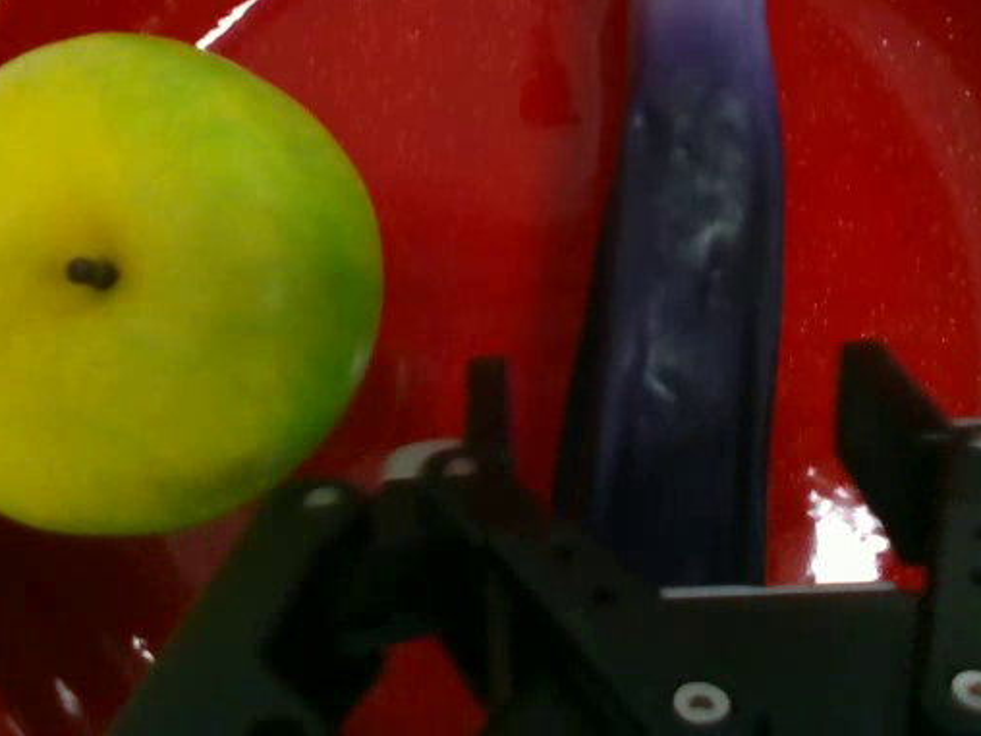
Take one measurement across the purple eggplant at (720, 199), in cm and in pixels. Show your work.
Physical size ≈ 3.0 cm
Edges: (613, 192), (783, 204)
Size in pixels = √((783 − 613)² + (204 − 192)²) = 170 px
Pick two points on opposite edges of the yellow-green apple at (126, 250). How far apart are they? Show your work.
Physical size ≈ 7.8 cm
Edges: (126, 35), (126, 530)
Size in pixels = 530 − 35 = 495 px
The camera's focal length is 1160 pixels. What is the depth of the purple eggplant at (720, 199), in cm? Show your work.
Depth = focal length × physical size / size in pixels = 1160 × 3.0 / 170 = 20.5 cm
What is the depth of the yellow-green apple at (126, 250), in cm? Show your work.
Depth = focal length × physical size / size in pixels = 1160 × 7.8 / 495 = 18.3 cm
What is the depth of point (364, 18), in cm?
25.3
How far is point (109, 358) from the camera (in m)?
0.173
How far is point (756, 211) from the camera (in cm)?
20.3
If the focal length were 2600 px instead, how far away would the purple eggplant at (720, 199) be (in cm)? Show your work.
Depth = focal length × physical size / size in pixels = 2600 × 3.0 / 170 = 45.9 cm
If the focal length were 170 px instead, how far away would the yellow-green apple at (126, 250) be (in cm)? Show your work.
Depth = focal length × physical size / size in pixels = 170 × 7.8 / 495 = 2.7 cm
